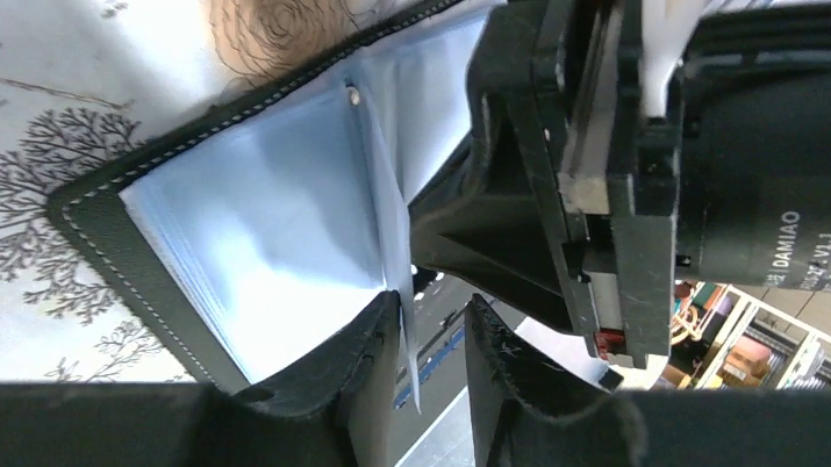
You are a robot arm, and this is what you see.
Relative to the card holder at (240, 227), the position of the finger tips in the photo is lower.
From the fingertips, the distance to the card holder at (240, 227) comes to 58 millimeters.
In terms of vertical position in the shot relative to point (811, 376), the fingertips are further up.
